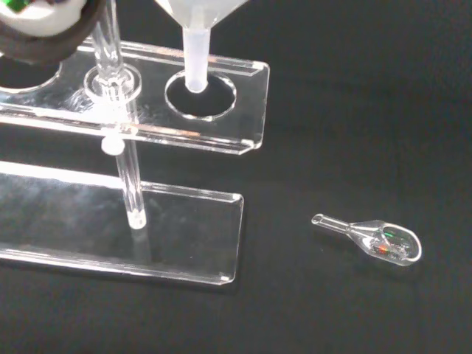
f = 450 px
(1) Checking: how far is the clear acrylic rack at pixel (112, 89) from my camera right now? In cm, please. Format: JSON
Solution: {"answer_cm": 28.6}
